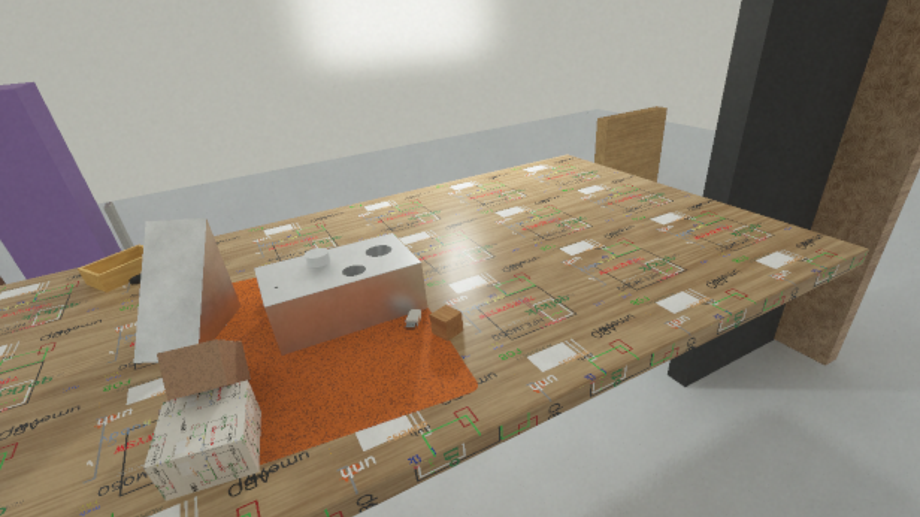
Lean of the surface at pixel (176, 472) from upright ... 0°
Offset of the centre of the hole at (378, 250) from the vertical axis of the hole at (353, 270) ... 0.061 metres
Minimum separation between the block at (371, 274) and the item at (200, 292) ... 0.051 metres
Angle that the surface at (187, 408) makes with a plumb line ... 90°
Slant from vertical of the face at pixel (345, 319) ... 0°
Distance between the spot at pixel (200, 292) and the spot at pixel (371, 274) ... 0.221 metres
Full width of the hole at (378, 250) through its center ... 0.037 metres
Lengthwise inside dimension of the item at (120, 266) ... 0.091 metres
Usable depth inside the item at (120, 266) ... 0.025 metres
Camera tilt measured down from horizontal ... 26°
